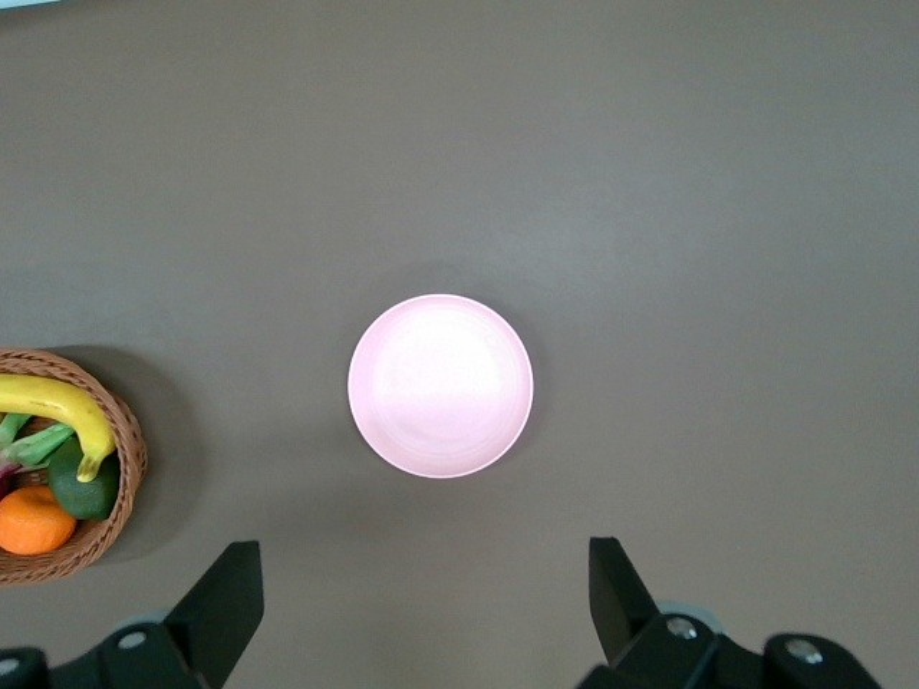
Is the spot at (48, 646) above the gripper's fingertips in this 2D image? no
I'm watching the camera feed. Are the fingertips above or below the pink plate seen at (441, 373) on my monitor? below
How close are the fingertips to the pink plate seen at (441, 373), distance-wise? 0.446 metres
